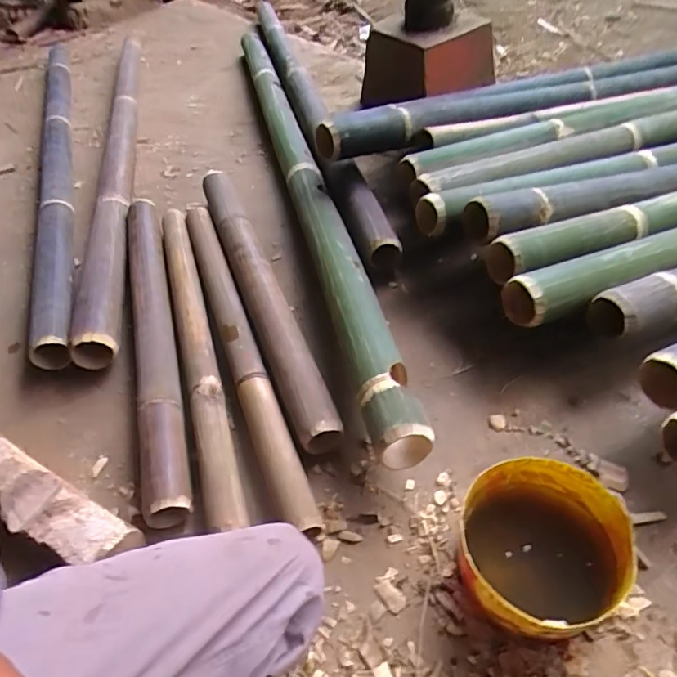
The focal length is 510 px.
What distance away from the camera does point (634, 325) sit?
0.573 m

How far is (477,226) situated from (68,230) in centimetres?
84.0

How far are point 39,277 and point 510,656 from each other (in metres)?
0.861

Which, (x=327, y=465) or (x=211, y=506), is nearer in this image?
(x=211, y=506)

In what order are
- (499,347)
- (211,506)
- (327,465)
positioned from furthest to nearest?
(499,347) > (327,465) > (211,506)

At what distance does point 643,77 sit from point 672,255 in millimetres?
604

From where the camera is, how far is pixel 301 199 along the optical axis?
0.870 metres

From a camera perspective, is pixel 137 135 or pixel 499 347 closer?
pixel 499 347

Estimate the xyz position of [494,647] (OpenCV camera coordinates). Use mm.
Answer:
(149, 296, 488)

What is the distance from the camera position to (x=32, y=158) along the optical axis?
4.780 feet

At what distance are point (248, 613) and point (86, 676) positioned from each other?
127 mm

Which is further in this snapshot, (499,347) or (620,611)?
(499,347)

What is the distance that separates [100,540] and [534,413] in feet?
1.742

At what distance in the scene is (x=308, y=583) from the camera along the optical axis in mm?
479

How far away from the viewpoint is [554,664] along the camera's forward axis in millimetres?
474

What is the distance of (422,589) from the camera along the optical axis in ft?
1.759

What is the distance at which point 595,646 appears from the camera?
484 mm

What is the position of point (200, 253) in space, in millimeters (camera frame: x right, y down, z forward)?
(-245, -152, 907)

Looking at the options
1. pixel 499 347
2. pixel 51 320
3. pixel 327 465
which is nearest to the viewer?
pixel 327 465

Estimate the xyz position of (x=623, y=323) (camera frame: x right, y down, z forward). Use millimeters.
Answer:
(320, -17, 573)

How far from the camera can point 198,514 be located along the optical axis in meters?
0.627

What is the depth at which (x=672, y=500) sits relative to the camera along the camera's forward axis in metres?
0.556

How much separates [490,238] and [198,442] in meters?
0.451
